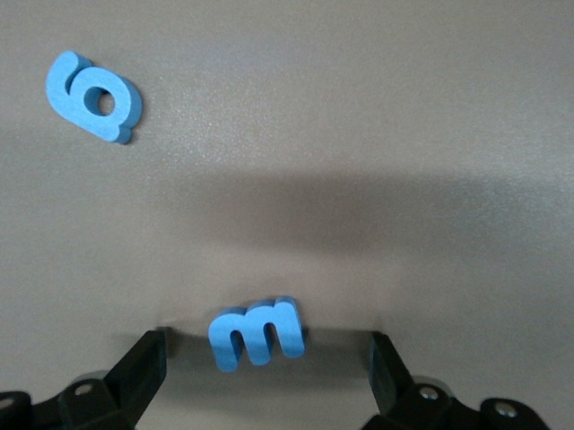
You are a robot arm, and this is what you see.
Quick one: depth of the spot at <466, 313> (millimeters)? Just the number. 138
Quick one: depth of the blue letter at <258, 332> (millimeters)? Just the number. 138
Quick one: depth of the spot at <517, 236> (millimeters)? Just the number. 133
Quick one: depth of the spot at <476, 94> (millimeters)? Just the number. 127
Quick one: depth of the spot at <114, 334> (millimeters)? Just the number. 144
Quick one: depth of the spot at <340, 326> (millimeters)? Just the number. 140
